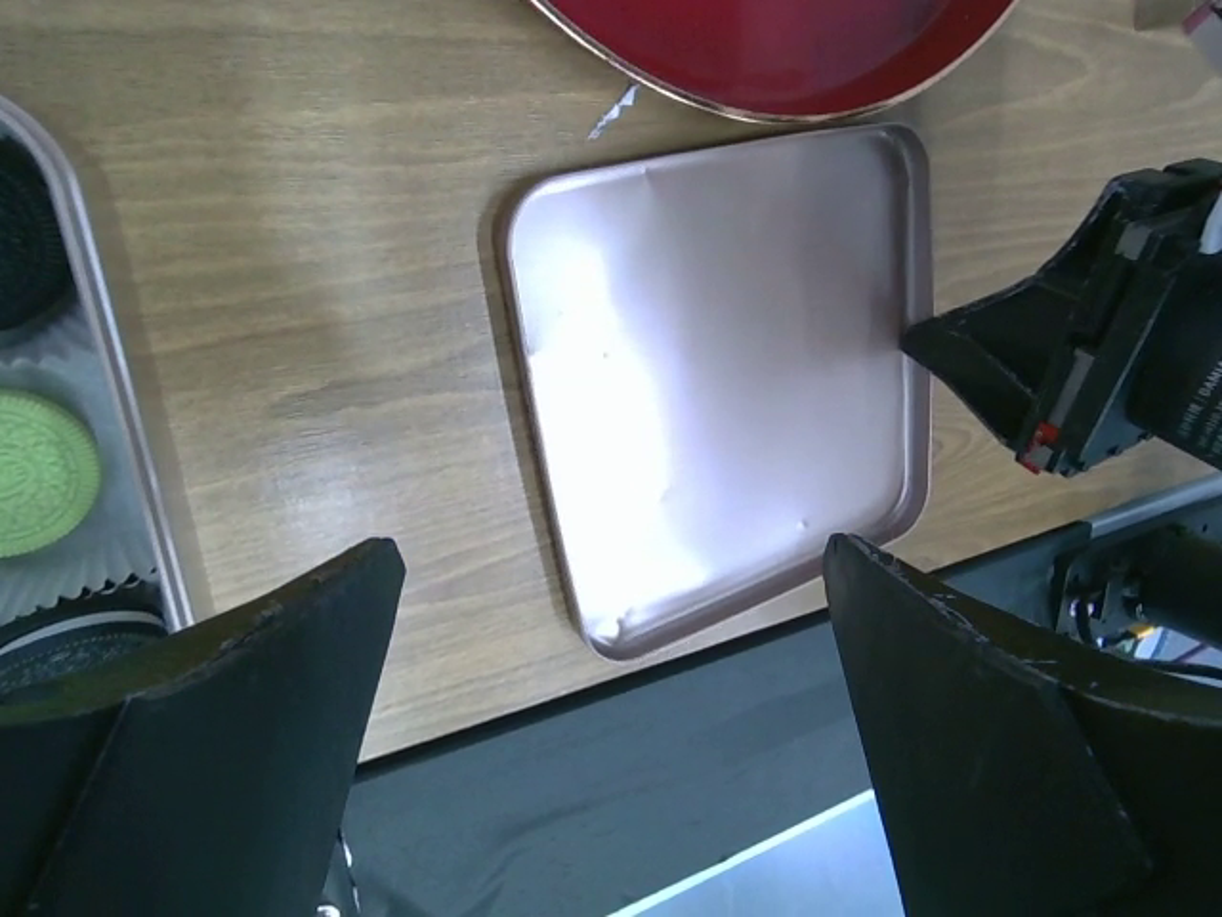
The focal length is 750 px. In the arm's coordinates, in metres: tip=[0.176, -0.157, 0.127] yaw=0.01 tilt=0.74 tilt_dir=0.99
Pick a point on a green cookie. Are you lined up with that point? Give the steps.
Green cookie: pixel (48, 449)
Going straight down, the gripper lands at: (451, 429)
Gap right in the picture ~ -0.109 m
Gap up in the picture ~ 0.010 m, ignoring height (the point only appears below the landing spot because of the viewpoint)
Picture right, in the arm's axes = (cos(yaw), sin(yaw)) = (cos(0.01), sin(0.01)) = (1.000, 0.010)
Picture up, in the arm's axes = (-sin(yaw), cos(yaw)) = (-0.010, 1.000)
Move = gap right * picture right + gap up * picture up = -0.109 * (1.000, 0.010) + 0.010 * (-0.010, 1.000) = (-0.109, 0.009) m
New position = tip + move = (0.176, -0.157) + (-0.109, 0.009) = (0.067, -0.148) m
Distance to move = sqrt((-0.109)**2 + 0.009**2) = 0.109 m
Lined up (within 0.02 m)? 0.109 >= 0.02, so no
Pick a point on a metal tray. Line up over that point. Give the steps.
Metal tray: pixel (715, 300)
Going straight down, the gripper lands at: (451, 429)
Gap right in the picture ~ 0.103 m
Gap up in the picture ~ 0.039 m
Picture right, in the arm's axes = (cos(yaw), sin(yaw)) = (cos(0.01), sin(0.01)) = (1.000, 0.010)
Picture up, in the arm's axes = (-sin(yaw), cos(yaw)) = (-0.010, 1.000)
Move = gap right * picture right + gap up * picture up = 0.103 * (1.000, 0.010) + 0.039 * (-0.010, 1.000) = (0.103, 0.040) m
New position = tip + move = (0.176, -0.157) + (0.103, 0.040) = (0.279, -0.117) m
Distance to move = sqrt(0.103**2 + 0.040**2) = 0.110 m
Lined up to begin with (within 0.02 m)? 0.110 >= 0.02, so no
